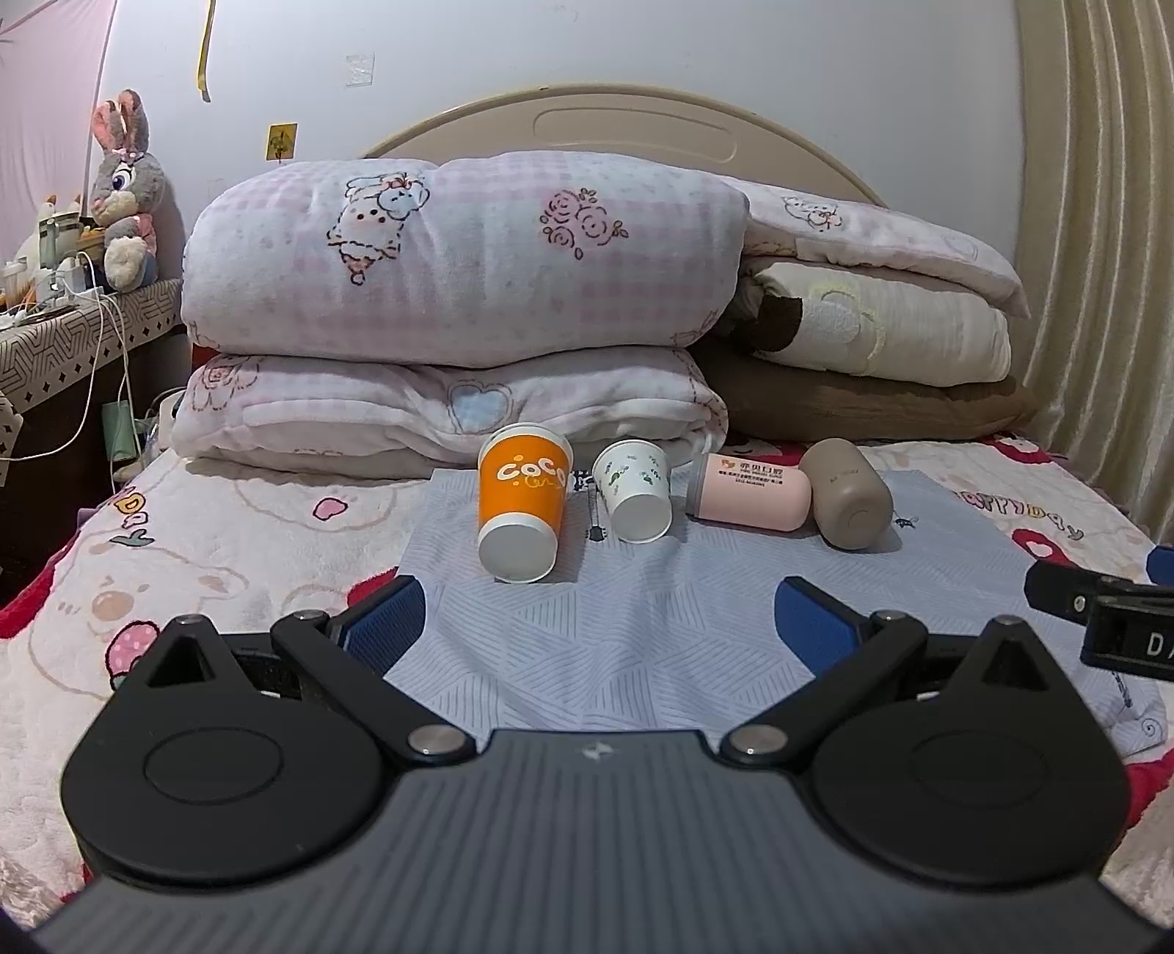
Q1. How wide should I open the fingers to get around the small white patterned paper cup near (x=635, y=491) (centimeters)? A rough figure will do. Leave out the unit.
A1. 6

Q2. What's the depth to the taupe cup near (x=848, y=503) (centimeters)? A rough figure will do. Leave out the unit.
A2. 44

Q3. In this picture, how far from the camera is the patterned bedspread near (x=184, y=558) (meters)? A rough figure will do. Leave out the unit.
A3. 0.39

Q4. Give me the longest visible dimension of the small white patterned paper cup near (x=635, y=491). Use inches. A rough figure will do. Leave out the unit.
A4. 4

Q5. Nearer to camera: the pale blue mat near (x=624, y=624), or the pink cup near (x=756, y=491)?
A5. pale blue mat

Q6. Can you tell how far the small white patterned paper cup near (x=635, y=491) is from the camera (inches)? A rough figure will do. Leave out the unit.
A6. 18

